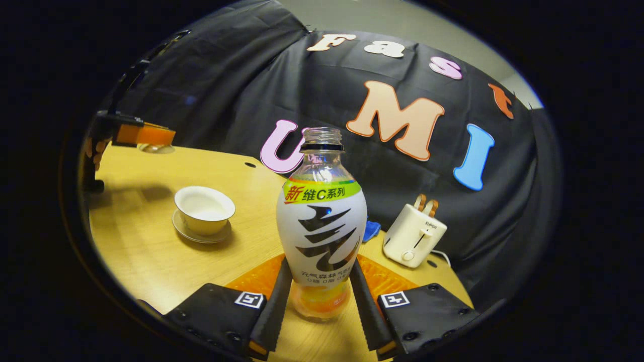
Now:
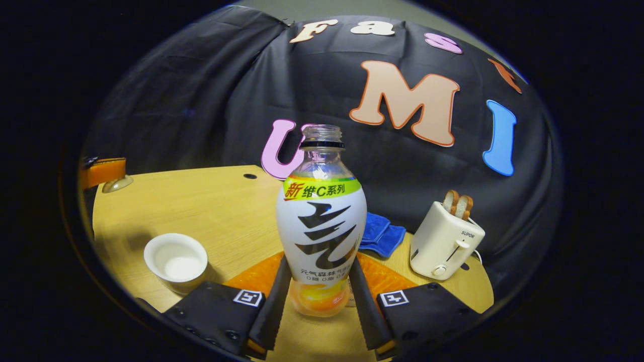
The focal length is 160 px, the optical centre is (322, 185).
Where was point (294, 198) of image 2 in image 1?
moved
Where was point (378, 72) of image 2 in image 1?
[377, 92]
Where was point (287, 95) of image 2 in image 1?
[294, 99]
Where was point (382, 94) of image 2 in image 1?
[376, 111]
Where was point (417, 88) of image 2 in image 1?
[407, 110]
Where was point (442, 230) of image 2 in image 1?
[410, 221]
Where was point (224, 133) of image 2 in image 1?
[230, 124]
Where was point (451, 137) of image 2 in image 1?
[427, 153]
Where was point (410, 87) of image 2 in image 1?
[401, 108]
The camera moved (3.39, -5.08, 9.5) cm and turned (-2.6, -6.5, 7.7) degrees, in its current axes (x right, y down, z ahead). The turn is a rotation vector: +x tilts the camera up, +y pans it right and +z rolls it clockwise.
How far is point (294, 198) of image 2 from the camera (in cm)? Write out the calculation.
In image 1: it moved, so can't triangulate
Estimated depth ≈ 8.7 cm
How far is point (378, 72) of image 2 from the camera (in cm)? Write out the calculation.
In image 1: (377, 92)
Lens distortion: too large to triangulate
Estimated depth ≈ 42.5 cm
